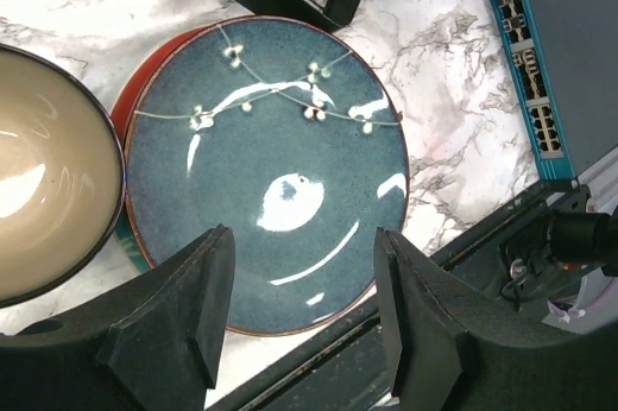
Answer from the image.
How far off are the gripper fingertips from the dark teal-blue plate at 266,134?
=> The straight-line distance between the gripper tips and the dark teal-blue plate at 266,134 is 0.186m.
